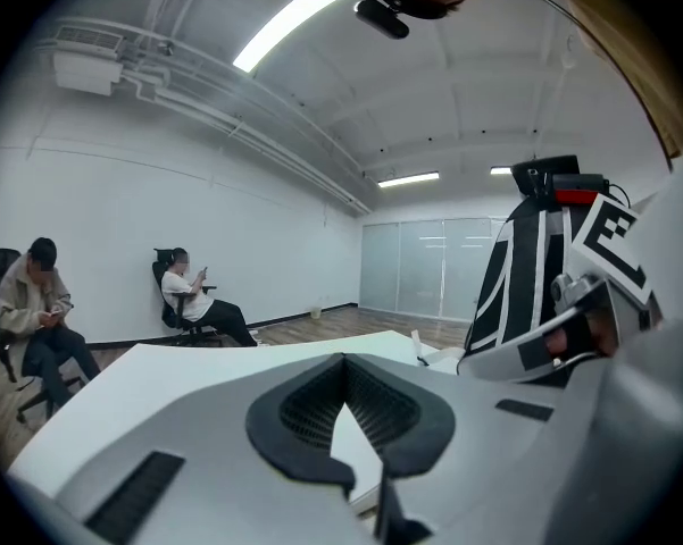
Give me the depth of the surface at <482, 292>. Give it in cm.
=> about 28.5 cm
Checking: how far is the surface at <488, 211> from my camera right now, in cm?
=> about 307.9 cm
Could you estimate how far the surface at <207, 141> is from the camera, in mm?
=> about 1619 mm
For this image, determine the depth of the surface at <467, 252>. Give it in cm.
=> about 329.9 cm
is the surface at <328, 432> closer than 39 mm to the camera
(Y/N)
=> N
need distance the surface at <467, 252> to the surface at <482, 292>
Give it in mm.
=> about 3957 mm
